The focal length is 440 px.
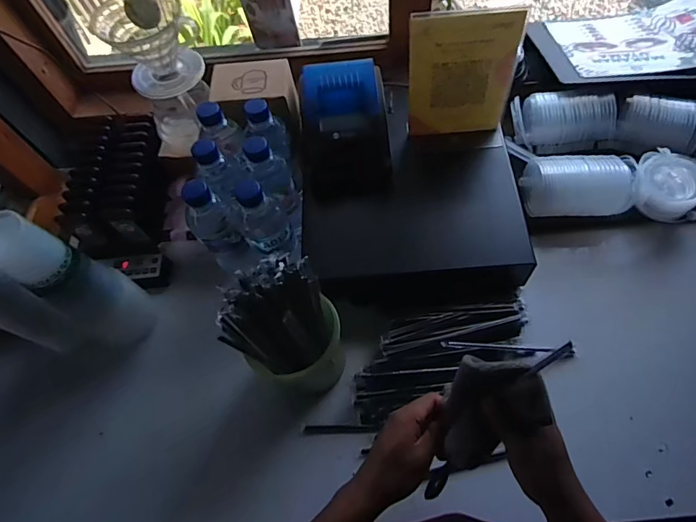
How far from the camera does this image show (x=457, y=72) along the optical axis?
0.612 metres

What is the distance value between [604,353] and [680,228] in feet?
0.854

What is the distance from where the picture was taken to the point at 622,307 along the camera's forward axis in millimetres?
628

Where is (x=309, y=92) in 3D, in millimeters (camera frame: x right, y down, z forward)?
(-55, -249, 657)

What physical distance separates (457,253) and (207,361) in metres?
0.446

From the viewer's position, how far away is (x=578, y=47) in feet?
2.662

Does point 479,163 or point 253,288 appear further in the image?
point 479,163

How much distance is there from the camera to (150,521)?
0.672m

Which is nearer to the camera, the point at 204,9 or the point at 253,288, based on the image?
the point at 253,288

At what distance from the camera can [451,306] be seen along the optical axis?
0.674 m

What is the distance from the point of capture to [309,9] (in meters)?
2.589

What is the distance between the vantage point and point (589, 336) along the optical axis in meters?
0.621

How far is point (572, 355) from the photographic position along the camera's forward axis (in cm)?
61.9

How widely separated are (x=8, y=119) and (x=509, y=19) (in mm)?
784

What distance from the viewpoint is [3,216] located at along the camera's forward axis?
49.0 centimetres

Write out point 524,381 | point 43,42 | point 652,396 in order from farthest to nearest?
point 43,42, point 652,396, point 524,381

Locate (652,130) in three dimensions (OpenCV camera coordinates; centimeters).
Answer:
(51.2, -22.0, 70.8)

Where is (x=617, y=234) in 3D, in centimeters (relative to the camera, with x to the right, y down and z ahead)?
(44.2, -4.4, 69.8)

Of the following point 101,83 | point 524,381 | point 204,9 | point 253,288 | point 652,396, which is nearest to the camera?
point 524,381

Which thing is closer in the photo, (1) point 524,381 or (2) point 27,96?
(1) point 524,381

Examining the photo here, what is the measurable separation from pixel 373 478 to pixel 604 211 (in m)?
0.529

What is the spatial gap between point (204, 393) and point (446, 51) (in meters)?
0.637

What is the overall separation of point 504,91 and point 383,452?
1.727ft
